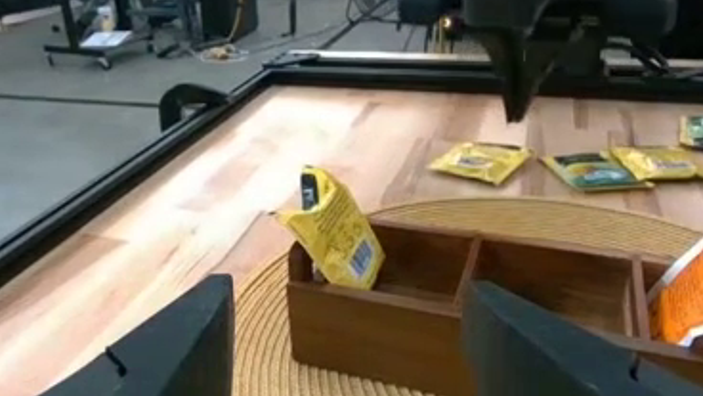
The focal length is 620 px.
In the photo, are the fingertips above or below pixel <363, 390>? In the photo, the fingertips are above pixel <363, 390>.
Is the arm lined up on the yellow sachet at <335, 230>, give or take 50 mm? No
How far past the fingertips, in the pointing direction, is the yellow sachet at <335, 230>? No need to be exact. I'd say 18 cm.
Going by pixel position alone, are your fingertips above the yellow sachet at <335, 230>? No.
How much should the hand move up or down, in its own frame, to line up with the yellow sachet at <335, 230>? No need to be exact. It's 6 cm down in the gripper's frame.
